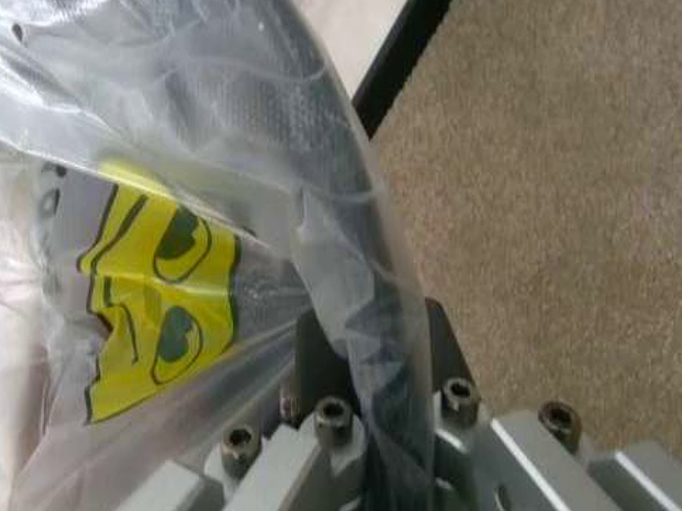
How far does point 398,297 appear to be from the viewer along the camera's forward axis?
0.097 m

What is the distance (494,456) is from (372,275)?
0.115ft

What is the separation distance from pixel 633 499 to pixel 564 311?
35.9 centimetres

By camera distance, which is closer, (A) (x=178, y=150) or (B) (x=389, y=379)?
(B) (x=389, y=379)

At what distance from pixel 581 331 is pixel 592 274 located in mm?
36

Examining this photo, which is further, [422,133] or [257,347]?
[422,133]

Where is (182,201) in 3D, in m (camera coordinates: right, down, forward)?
(-0.049, -0.012, 0.138)

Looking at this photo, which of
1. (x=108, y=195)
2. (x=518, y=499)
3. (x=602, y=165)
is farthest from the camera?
(x=602, y=165)

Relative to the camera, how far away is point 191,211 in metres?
0.141

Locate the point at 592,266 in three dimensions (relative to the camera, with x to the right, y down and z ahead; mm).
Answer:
(207, 7, 392)

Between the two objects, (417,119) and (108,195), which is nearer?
(108,195)

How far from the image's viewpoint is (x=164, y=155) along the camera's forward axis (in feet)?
0.416

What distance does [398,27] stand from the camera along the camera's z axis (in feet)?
1.663

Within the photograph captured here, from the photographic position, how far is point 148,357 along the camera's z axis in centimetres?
14.4

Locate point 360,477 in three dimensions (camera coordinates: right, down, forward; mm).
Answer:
(4, 32, 88)

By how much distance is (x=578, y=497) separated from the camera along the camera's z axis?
0.067 meters

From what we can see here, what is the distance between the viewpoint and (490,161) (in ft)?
1.533

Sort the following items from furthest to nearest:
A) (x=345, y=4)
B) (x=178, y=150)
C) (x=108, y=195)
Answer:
1. (x=345, y=4)
2. (x=108, y=195)
3. (x=178, y=150)

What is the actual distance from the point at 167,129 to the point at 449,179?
40.8cm

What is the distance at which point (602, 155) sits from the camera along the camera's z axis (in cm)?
40.0

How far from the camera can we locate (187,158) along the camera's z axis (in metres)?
0.122

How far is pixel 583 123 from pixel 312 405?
0.400 meters
